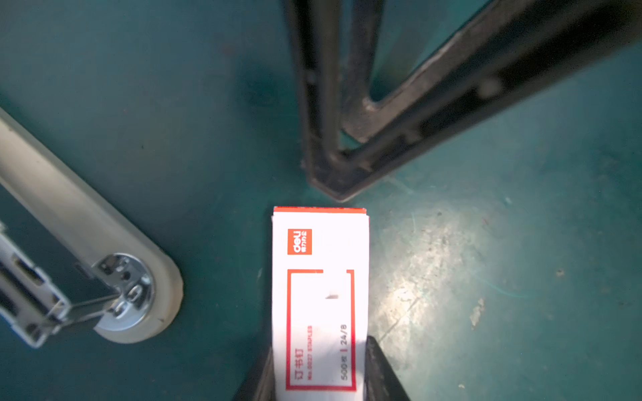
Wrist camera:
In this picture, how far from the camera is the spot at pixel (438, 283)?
0.101 metres
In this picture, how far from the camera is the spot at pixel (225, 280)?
0.098 metres
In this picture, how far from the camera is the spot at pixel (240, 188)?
0.102 metres
